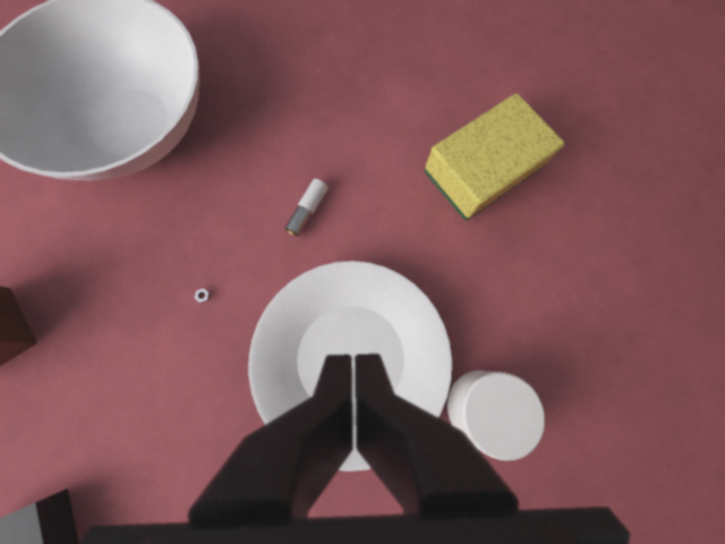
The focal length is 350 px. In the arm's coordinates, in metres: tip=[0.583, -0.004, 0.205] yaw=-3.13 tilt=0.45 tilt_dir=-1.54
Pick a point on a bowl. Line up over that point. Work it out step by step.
Bowl: pixel (94, 87)
Where the gripper would land: (355, 368)
Offset right in the image ~ -0.236 m
Offset up in the image ~ 0.256 m
Image right, in the arm's axes = (cos(yaw), sin(yaw)) = (cos(-3.13), sin(-3.13)) = (-1.000, -0.012)
Image up, in the arm's axes = (-sin(yaw), cos(yaw)) = (0.012, -1.000)
Move = offset right * image right + offset up * image up = -0.236 * (-1.000, -0.012) + 0.256 * (0.012, -1.000) = (0.239, -0.253) m
Goal = tip + move = (0.583, -0.004) + (0.239, -0.253) = (0.822, -0.257) m
Length of the move = sqrt(0.239**2 + (-0.253)**2) = 0.348 m
Already lined up (within 0.02 m)? 0.348 >= 0.02, so no
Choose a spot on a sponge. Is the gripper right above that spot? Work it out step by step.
Sponge: pixel (491, 155)
Where the gripper would land: (355, 368)
Offset right in the image ~ 0.112 m
Offset up in the image ~ 0.162 m
Image right, in the arm's axes = (cos(yaw), sin(yaw)) = (cos(-3.13), sin(-3.13)) = (-1.000, -0.012)
Image up, in the arm's axes = (-sin(yaw), cos(yaw)) = (0.012, -1.000)
Move = offset right * image right + offset up * image up = 0.112 * (-1.000, -0.012) + 0.162 * (0.012, -1.000) = (-0.110, -0.163) m
Goal = tip + move = (0.583, -0.004) + (-0.110, -0.163) = (0.473, -0.167) m
Length of the move = sqrt((-0.110)**2 + (-0.163)**2) = 0.197 m
Lined up (within 0.02 m)? 0.197 >= 0.02, so no
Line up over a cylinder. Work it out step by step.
Cylinder: pixel (497, 413)
Where the gripper would land: (355, 368)
Offset right in the image ~ 0.092 m
Offset up in the image ~ -0.029 m
Image right, in the arm's axes = (cos(yaw), sin(yaw)) = (cos(-3.13), sin(-3.13)) = (-1.000, -0.012)
Image up, in the arm's axes = (-sin(yaw), cos(yaw)) = (0.012, -1.000)
Move = offset right * image right + offset up * image up = 0.092 * (-1.000, -0.012) + (-0.029) * (0.012, -1.000) = (-0.092, 0.028) m
Goal = tip + move = (0.583, -0.004) + (-0.092, 0.028) = (0.491, 0.024) m
Length of the move = sqrt((-0.092)**2 + 0.028**2) = 0.096 m
Already lined up (within 0.02 m)? 0.096 >= 0.02, so no
